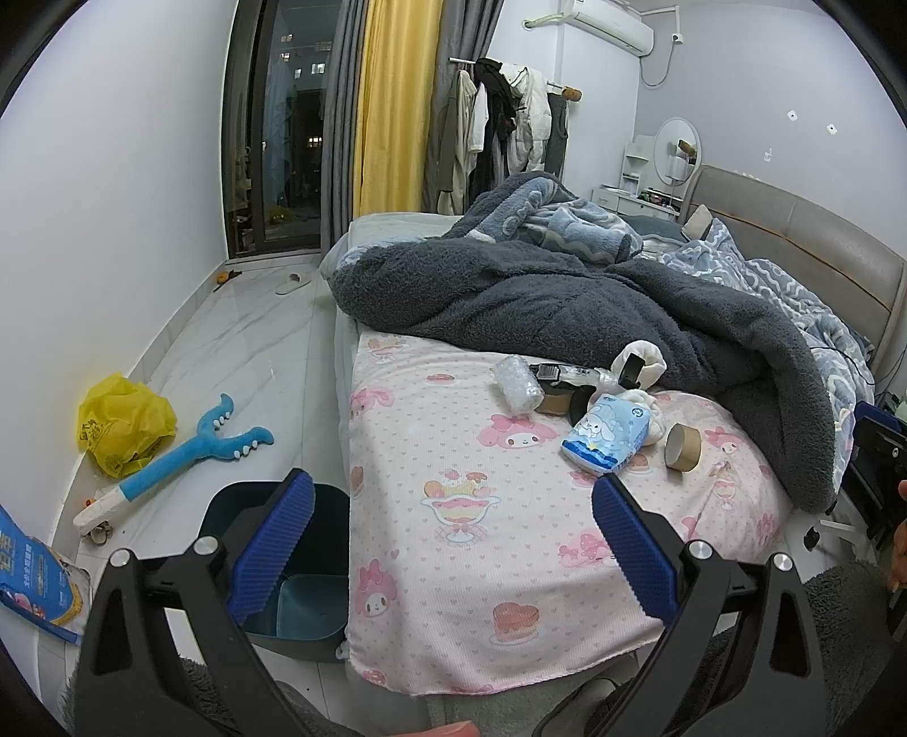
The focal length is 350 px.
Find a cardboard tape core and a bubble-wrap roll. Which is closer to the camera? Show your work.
Cardboard tape core: at (683, 447), depth ≈ 26.0 cm
Bubble-wrap roll: at (516, 382), depth ≈ 32.9 cm
Compare the depths: 26.0 < 32.9
Closer: cardboard tape core
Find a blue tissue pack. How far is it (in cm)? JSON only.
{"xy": [605, 433], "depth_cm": 28.1}
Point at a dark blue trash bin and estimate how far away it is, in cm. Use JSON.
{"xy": [317, 548], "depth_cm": 52.1}
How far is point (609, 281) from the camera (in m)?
0.51
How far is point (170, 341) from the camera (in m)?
1.18
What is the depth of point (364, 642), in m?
0.22
